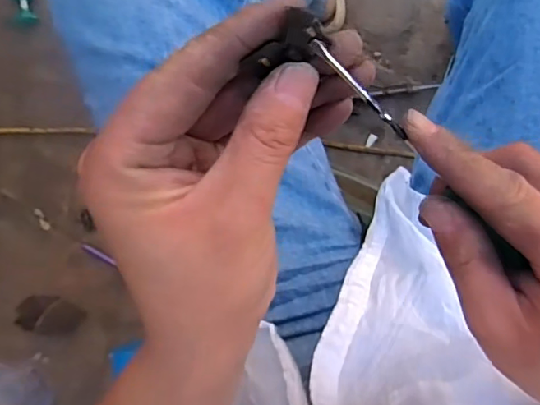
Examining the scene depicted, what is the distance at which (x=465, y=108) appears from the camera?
17.63 inches

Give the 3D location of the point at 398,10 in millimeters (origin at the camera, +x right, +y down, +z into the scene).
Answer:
(219, -328, 852)

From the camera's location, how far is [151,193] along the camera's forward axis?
0.623 ft

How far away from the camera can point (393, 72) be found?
88.3 cm

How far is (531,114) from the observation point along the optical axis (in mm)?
388

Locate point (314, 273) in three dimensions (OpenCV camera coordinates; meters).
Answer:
(0.042, 0.061, 0.466)

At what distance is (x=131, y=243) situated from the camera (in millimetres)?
196

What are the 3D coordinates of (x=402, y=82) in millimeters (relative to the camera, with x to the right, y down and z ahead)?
(231, -209, 876)

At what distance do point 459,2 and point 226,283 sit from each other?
40.2 cm

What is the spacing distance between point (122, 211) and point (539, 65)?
0.34 m

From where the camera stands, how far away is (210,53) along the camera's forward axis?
0.576 feet

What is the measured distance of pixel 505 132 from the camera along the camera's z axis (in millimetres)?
404

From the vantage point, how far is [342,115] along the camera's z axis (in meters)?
0.21

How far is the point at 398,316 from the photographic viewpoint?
39.1 cm
